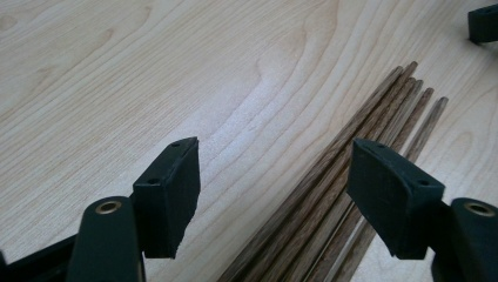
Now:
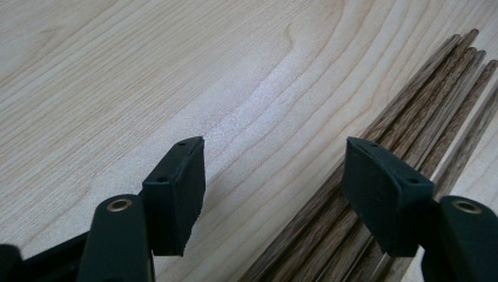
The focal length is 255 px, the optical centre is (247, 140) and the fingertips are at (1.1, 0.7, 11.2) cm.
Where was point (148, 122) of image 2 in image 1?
[134, 150]
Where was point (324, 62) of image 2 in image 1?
[288, 92]
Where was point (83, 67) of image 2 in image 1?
[76, 102]
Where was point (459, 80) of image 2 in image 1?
[401, 106]
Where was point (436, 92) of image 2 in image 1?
[382, 116]
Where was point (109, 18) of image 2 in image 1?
[99, 57]
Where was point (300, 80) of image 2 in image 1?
[267, 109]
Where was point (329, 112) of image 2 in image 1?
[292, 136]
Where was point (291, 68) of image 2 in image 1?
[260, 98]
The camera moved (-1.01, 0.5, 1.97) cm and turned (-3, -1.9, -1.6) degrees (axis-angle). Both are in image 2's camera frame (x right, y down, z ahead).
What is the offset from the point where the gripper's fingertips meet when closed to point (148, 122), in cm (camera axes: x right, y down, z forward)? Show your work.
Same point in image 1: (134, 150)
Lens distortion: small
Corrected for the turn = (134, 150) rotated by (3, 1.9, 1.6) degrees = (144, 134)
Disparity in y = 134 - 122 = 12 px
Pixels from centre = 134 - 140 = -6 px
Depth = (focal length * move down - pixels from centre * move ahead) / disparity = (255 * 0.5 - (-6) * 1.97) / 12 = (127.5 - (-11.82)) / 12 = 139.32 / 12 = 11.6 cm
Right of the camera = (x - centre x) * depth / focal length = (148 - 247) * 11.6 / 255 = -4.5 cm
Down from the camera = (y - centre y) * depth / focal length = (122 - 140) * 11.6 / 255 = -0.8 cm
From the fingertips = (right, down, depth) - fingertips = (-4.5, -0.8, 11.6) - (1.1, 0.7, 11.2) = (-5.6, -1.5, 0.4) cm
Would closing now pinch that exact spot? no
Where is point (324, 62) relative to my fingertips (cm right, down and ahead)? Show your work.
Same point in image 1: (288, 92)
Lens distortion: small
Corrected for the turn = (288, 92) rotated by (3, 1.9, 1.6) degrees = (299, 79)
Disparity in x = 299 - 324 = -25 px
Pixels from centre = 299 - 247 = 52 px
Depth = (focal length * move right - pixels from centre * move ahead) / disparity = (255 * (-1.01) - 52 * 1.97) / (-25) = (-257.55 - 102.44) / (-25) = -359.99 / (-25) = 14.4 cm
Right of the camera = (x - centre x) * depth / focal length = (324 - 247) * 14.4 / 255 = 4.3 cm
Down from the camera = (y - centre y) * depth / focal length = (62 - 140) * 14.4 / 255 = -4.4 cm
From the fingertips = (right, down, depth) - fingertips = (4.3, -4.4, 14.4) - (1.1, 0.7, 11.2) = (3.2, -5.1, 3.2) cm
Would closing now pinch that exact spot? no
